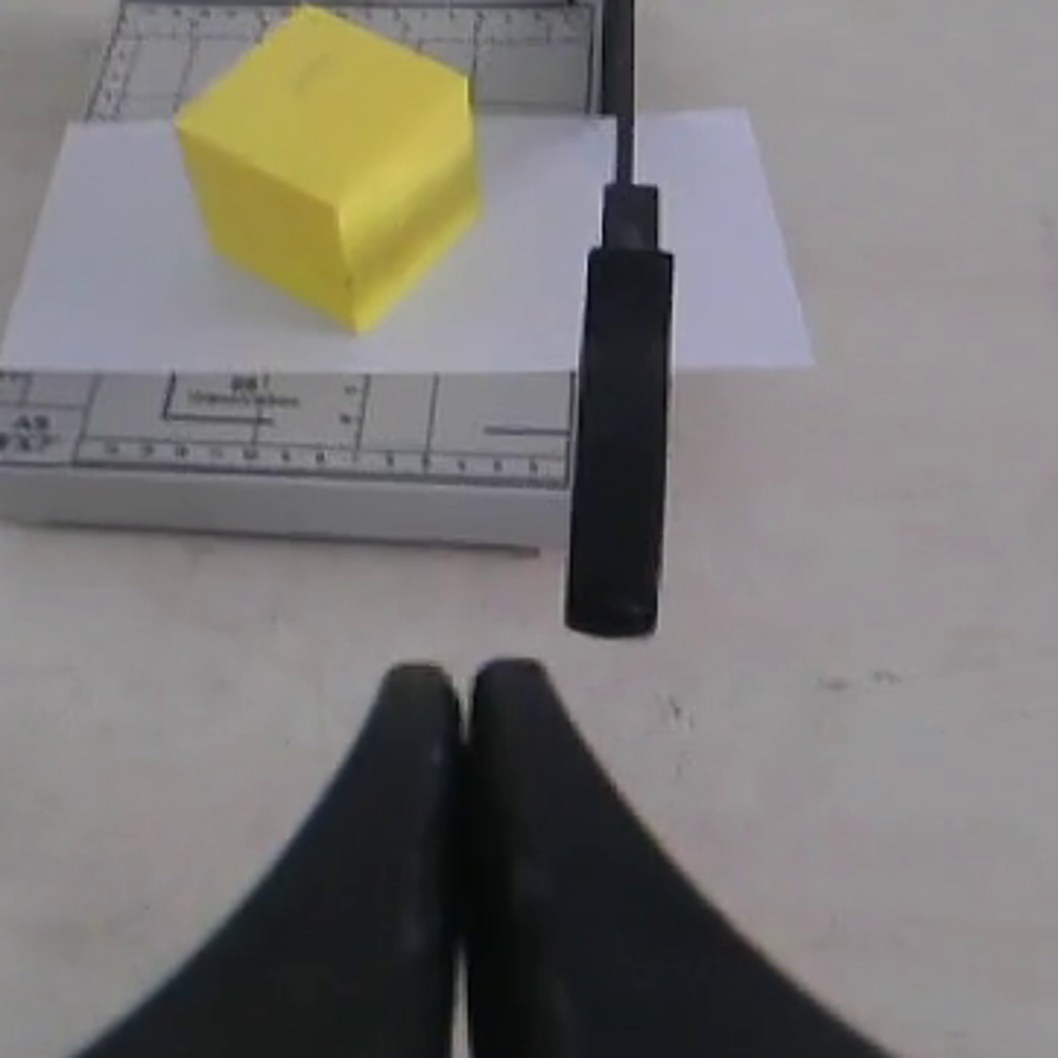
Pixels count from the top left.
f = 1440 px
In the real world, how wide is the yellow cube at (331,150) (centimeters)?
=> 8.8
